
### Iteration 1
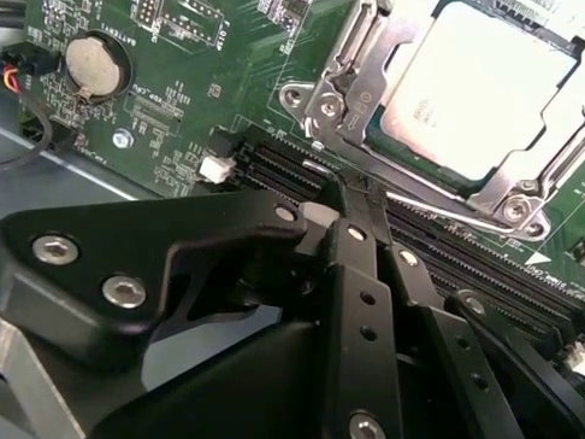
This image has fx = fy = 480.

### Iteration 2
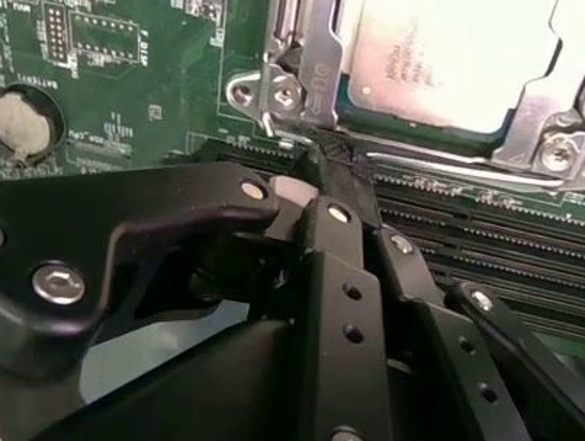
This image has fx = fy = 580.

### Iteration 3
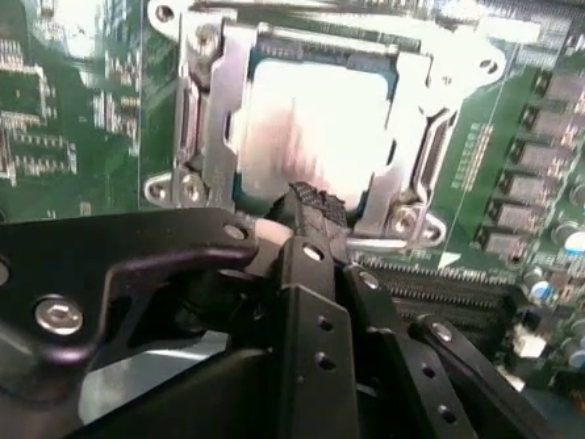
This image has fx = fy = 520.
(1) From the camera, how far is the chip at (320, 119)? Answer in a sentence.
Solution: The camera sees the chip at (320, 119) at a depth of 6.1in.
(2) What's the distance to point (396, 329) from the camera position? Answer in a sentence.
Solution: Looking through the camera, point (396, 329) is about 4.3in away.
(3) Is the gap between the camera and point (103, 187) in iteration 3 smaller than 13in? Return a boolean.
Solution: true
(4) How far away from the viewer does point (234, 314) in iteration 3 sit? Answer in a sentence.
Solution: Along the camera's viewing axis, point (234, 314) in iteration 3 is 4.3in out.
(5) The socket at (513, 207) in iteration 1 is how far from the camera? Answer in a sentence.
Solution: The distance from the camera to the socket at (513, 207) in iteration 1 comes out to 6.0in.
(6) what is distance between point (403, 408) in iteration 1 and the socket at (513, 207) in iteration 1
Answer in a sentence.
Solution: Going straight from point (403, 408) in iteration 1 to the socket at (513, 207) in iteration 1 covers 3.9in.
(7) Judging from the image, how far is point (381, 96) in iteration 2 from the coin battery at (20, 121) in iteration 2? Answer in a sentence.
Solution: Going straight from point (381, 96) in iteration 2 to the coin battery at (20, 121) in iteration 2 covers 4.2in.
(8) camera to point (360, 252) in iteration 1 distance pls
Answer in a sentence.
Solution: Point (360, 252) in iteration 1 appears at a camera distance of 4.3in.
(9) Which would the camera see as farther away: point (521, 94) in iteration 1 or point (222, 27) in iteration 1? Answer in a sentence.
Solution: Out of point (521, 94) in iteration 1 and point (222, 27) in iteration 1, the one further from the camera is point (222, 27) in iteration 1.
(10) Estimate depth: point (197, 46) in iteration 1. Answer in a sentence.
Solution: The scene depth at point (197, 46) in iteration 1 is 6.3in.
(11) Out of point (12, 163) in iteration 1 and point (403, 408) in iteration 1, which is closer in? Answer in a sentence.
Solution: Of the two, point (12, 163) in iteration 1 and point (403, 408) in iteration 1, the one nearest the camera is point (403, 408) in iteration 1.
